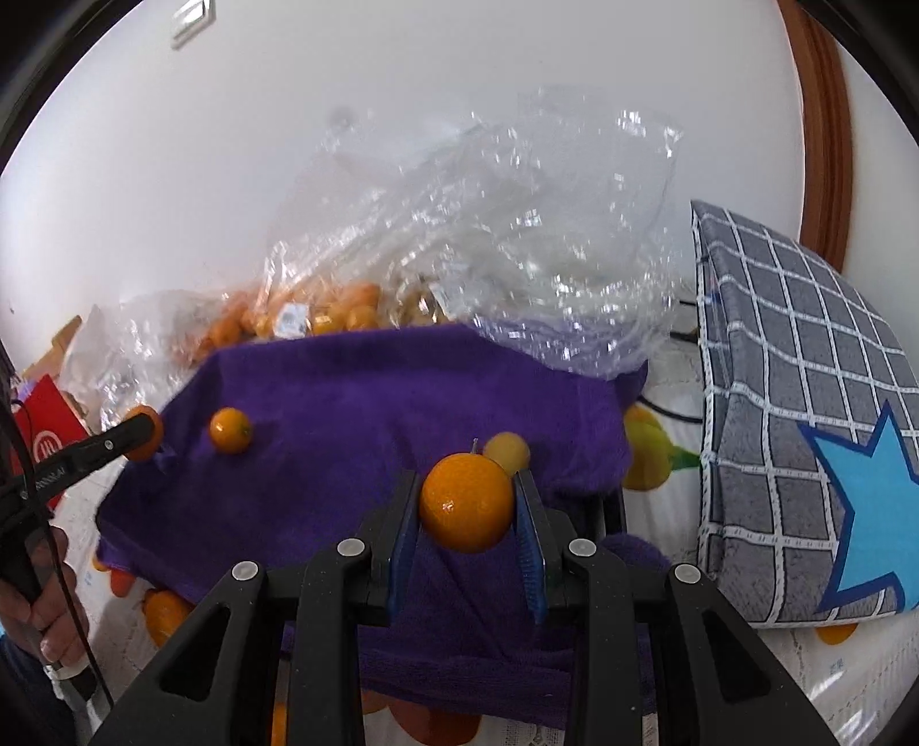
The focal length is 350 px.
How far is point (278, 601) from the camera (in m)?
0.061
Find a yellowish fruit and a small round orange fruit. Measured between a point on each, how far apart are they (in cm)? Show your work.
Yellowish fruit: pixel (509, 453), depth ≈ 16.7 cm
Small round orange fruit: pixel (467, 507), depth ≈ 10.0 cm
Difference in the image plane ≈ 2.1 cm
Depth difference = 16.7 − 10.0 = 6.7 cm
Total distance = √(difference in the image plane² + depth difference²) = √(2.1² + 6.7²) = 7.0 cm
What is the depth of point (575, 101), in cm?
13.1
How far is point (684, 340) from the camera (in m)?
0.239
